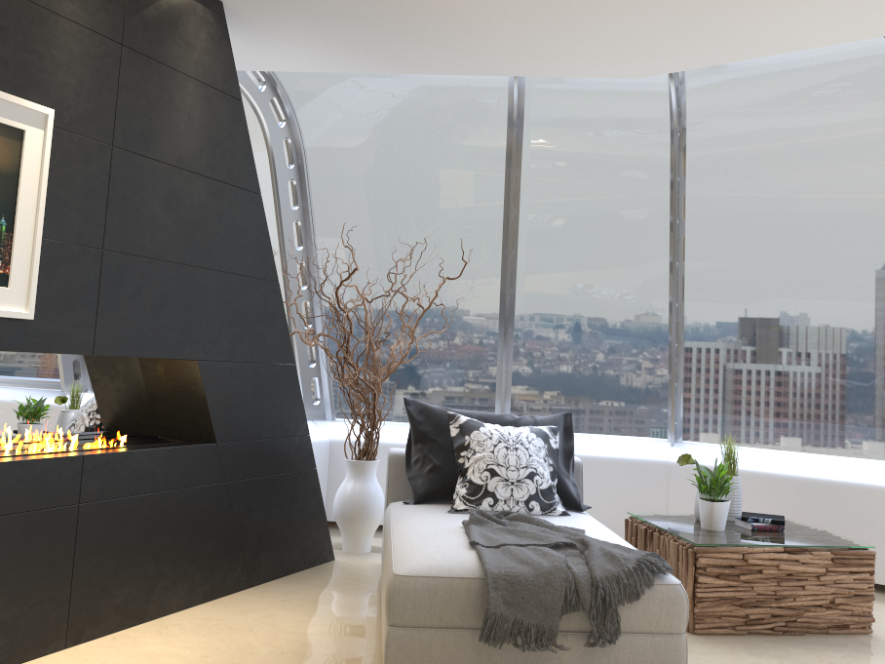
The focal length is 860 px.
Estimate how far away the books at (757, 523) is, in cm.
464.5
